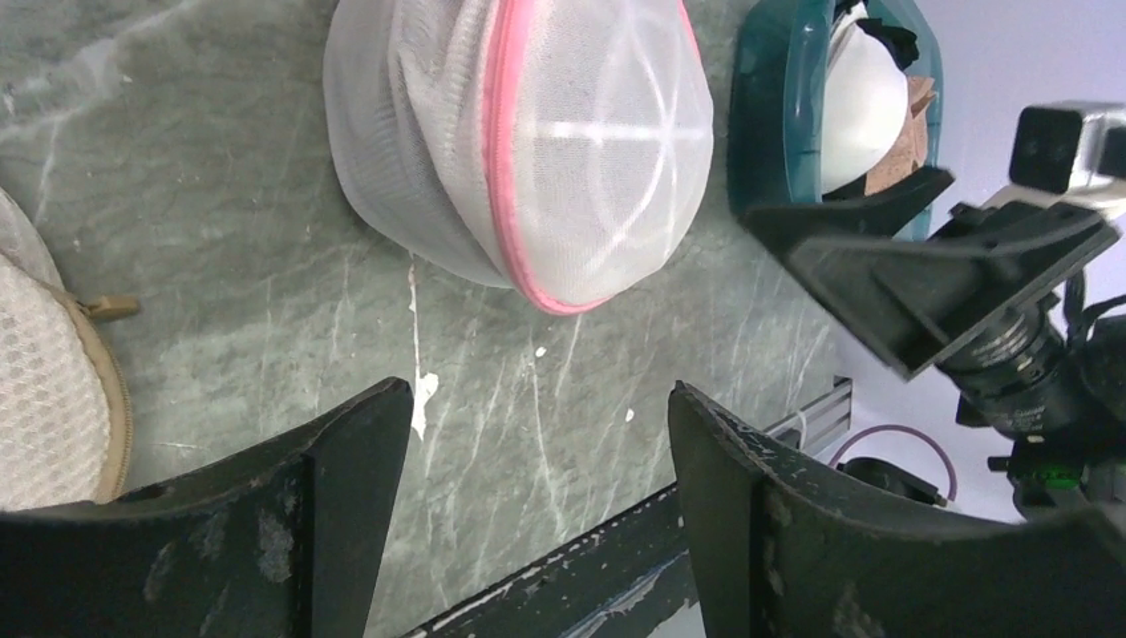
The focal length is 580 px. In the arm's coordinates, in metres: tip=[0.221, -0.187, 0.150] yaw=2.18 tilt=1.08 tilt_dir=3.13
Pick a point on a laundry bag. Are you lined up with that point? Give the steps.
Laundry bag: at (518, 106)
Going straight down, the gripper lands at: (307, 342)
Gap right in the image ≈ 0.012 m
Gap up in the image ≈ 0.078 m
Image right, in the arm's axes = (cos(yaw), sin(yaw)) = (cos(2.18), sin(2.18)) = (-0.572, 0.820)
Image up, in the arm's axes = (-sin(yaw), cos(yaw)) = (-0.820, -0.572)
Move = gap right · image right + gap up · image up = 0.012 · (-0.572, 0.820) + 0.078 · (-0.820, -0.572) = (-0.071, -0.035) m
Goal = tip + move = (0.221, -0.187) + (-0.071, -0.035) = (0.150, -0.222) m
Length of the move = √((-0.071)² + (-0.035)²) = 0.079 m
Lined up (within 0.02 m)? 0.079 ≥ 0.02, so no
